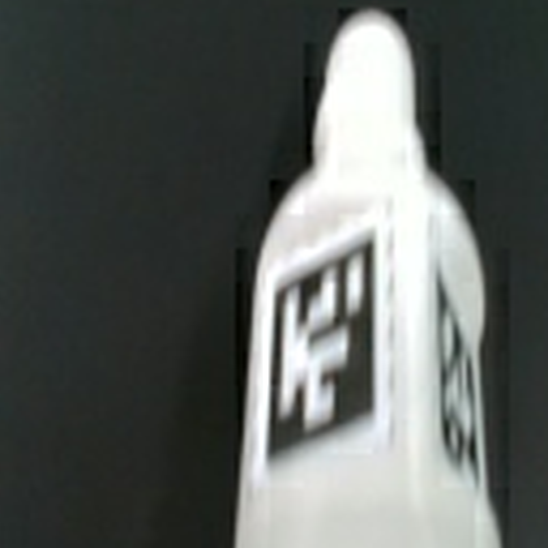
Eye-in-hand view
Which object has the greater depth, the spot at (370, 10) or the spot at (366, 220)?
The spot at (370, 10).
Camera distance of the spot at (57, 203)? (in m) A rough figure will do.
Roughly 0.16 m.
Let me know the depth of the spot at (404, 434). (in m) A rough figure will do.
Roughly 0.10 m.
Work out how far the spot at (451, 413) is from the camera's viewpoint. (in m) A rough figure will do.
Roughly 0.11 m.
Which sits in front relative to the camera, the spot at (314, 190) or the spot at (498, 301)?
The spot at (314, 190).
